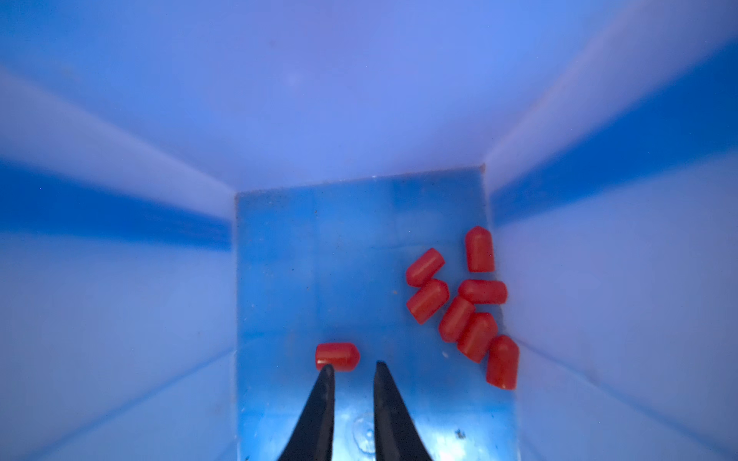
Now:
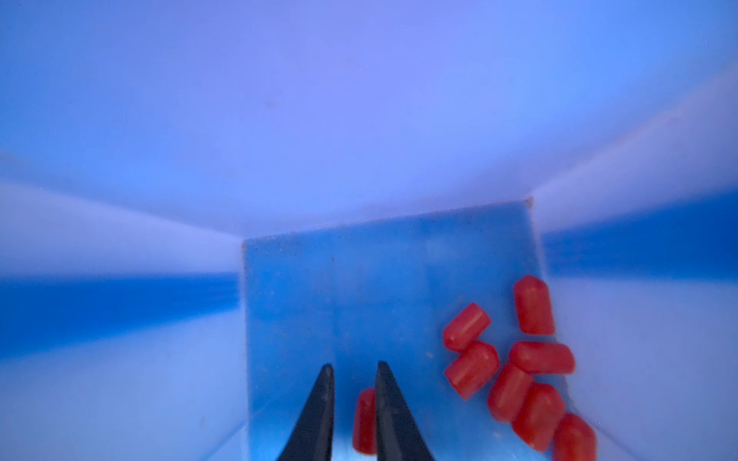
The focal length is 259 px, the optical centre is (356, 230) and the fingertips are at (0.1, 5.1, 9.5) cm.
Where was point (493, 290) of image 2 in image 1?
[449, 238]
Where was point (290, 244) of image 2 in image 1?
[279, 198]
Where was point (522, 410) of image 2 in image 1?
[465, 331]
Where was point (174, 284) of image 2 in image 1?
[178, 215]
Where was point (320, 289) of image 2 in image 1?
[303, 237]
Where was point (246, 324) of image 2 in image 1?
[236, 266]
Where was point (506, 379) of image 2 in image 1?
[454, 308]
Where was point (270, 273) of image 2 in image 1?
[259, 222]
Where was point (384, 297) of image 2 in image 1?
[358, 245]
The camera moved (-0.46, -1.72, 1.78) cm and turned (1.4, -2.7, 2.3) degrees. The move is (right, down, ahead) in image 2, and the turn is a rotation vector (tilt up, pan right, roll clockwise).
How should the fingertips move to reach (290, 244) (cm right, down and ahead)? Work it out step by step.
In image 1: (279, 198)
Lens distortion: small
Without the rotation = (279, 198) rotated by (-1.4, 2.7, -2.3) degrees = (291, 208)
Disparity in y = 208 - 244 = -36 px
Pixels from centre = 208 - 230 = -22 px
Depth = (focal length * move down - pixels from centre * move ahead) / disparity = (259 * (-1.72) - (-22) * 1.78) / (-36) = (-445.48 - (-39.16)) / (-36) = -406.32 / (-36) = 11.3 cm
Right of the camera = (x - centre x) * depth / focal length = (290 - 356) * 11.3 / 259 = -2.9 cm
Down from the camera = (y - centre y) * depth / focal length = (244 - 230) * 11.3 / 259 = 0.6 cm
From the fingertips = (right, down, depth) - fingertips = (-2.9, 0.6, 11.3) - (0.1, 5.1, 9.5) = (-3.0, -4.5, 1.8) cm
Between the fingers? no
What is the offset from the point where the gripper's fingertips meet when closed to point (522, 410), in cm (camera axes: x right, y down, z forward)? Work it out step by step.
In image 1: (465, 331)
Lens distortion: small
Without the rotation = (465, 331) rotated by (-1.4, 2.7, -2.3) degrees = (485, 336)
Disparity in y = 336 - 410 = -74 px
Pixels from centre = 336 - 230 = 106 px
Depth = (focal length * move down - pixels from centre * move ahead) / disparity = (259 * (-1.72) - 106 * 1.78) / (-74) = (-445.48 - 188.68) / (-74) = -634.16 / (-74) = 8.6 cm
Right of the camera ~ 5.5 cm
Down from the camera ~ 5.6 cm
From the fingertips = (right, down, depth) - fingertips = (5.5, 5.6, 8.6) - (0.1, 5.1, 9.5) = (5.4, 0.5, -0.9) cm
Between the fingers? no
